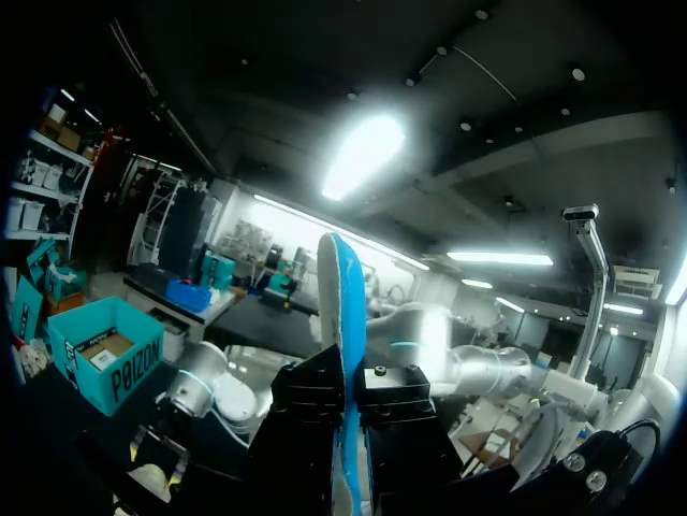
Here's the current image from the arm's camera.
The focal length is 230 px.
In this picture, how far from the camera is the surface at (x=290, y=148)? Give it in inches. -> 156.1
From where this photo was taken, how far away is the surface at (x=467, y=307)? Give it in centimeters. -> 673.5
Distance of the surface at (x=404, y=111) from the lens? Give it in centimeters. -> 214.3
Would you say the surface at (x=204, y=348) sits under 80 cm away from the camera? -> Yes
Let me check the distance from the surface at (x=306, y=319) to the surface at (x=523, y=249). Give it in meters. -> 4.557
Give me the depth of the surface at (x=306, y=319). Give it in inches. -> 88.2
